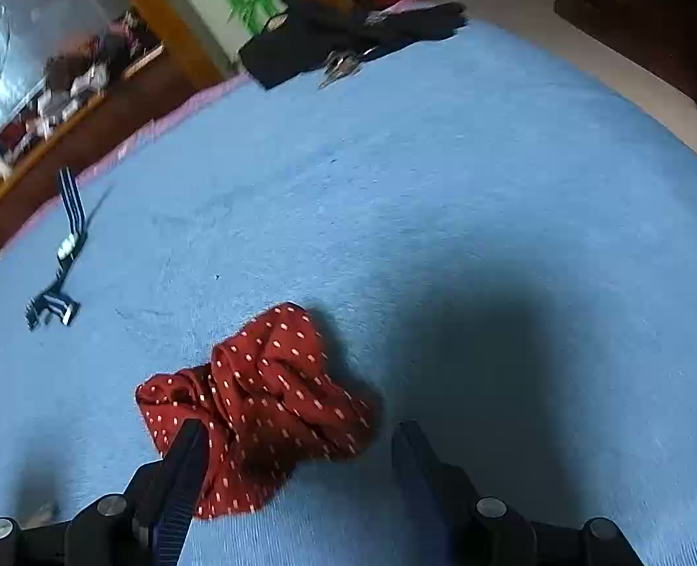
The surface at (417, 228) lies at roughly 211mm from the camera.
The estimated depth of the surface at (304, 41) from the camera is 389mm.
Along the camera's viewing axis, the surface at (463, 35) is 344mm out.
